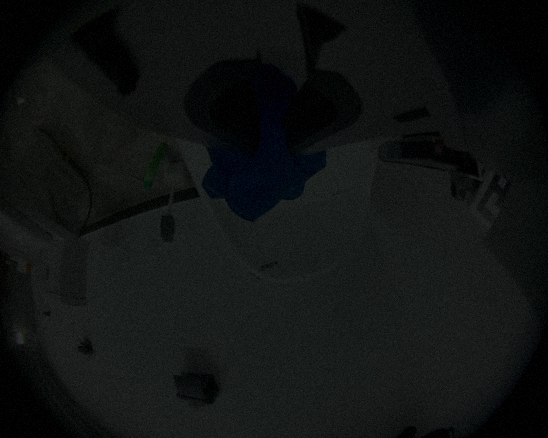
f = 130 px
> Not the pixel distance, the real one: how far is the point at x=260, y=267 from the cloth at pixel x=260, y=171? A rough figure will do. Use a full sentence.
The Euclidean distance from the point at x=260, y=267 to the cloth at pixel x=260, y=171 measures 0.26m.
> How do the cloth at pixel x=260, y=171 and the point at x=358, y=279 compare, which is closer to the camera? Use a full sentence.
Between the cloth at pixel x=260, y=171 and the point at x=358, y=279, the lens is nearest to the cloth at pixel x=260, y=171.
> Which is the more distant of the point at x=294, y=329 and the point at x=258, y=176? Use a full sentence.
Seen from the camera, of the point at x=294, y=329 and the point at x=258, y=176 the further one is the point at x=294, y=329.
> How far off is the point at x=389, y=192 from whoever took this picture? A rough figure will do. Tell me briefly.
The camera depth at the point at x=389, y=192 is 0.54m.
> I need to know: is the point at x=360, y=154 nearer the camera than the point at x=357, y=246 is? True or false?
true
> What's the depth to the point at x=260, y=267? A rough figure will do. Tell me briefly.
The camera depth at the point at x=260, y=267 is 0.31m.
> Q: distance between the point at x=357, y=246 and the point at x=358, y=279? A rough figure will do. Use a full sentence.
The 3D distance between the point at x=357, y=246 and the point at x=358, y=279 comes to 0.36m.
